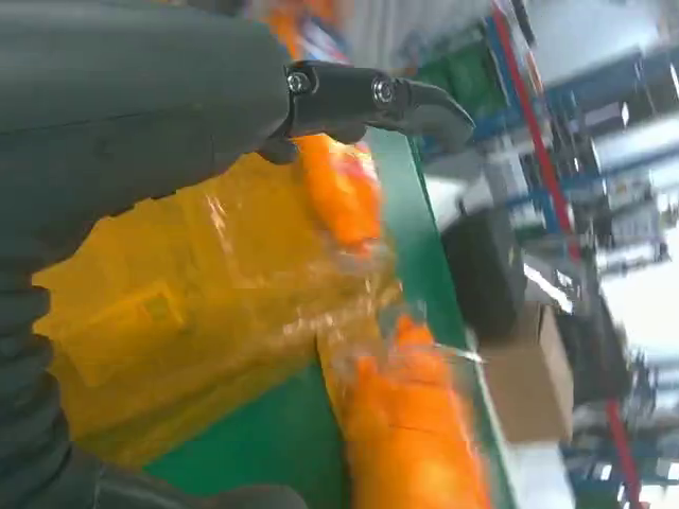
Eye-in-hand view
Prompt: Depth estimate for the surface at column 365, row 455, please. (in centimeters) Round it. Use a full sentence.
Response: Along the camera's viewing axis, the surface at column 365, row 455 is 39 cm out.

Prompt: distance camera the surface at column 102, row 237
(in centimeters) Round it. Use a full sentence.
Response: From the viewpoint of this photo, the surface at column 102, row 237 is 28 cm away.

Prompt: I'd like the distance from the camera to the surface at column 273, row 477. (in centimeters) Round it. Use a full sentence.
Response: The estimated depth of the surface at column 273, row 477 from the camera is 35 cm.

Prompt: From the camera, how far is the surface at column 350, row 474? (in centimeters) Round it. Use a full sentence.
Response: The estimated depth of the surface at column 350, row 474 from the camera is 42 cm.

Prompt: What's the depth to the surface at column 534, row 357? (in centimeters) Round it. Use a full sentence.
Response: The estimated depth of the surface at column 534, row 357 from the camera is 82 cm.

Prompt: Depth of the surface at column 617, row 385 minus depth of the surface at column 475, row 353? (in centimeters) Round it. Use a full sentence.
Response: The difference in camera distance, the surface at column 617, row 385 minus the surface at column 475, row 353, is 86 cm.

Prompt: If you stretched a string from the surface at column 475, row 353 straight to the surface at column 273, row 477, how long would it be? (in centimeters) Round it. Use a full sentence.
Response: The real-world distance between the surface at column 475, row 353 and the surface at column 273, row 477 is approximately 58 cm.

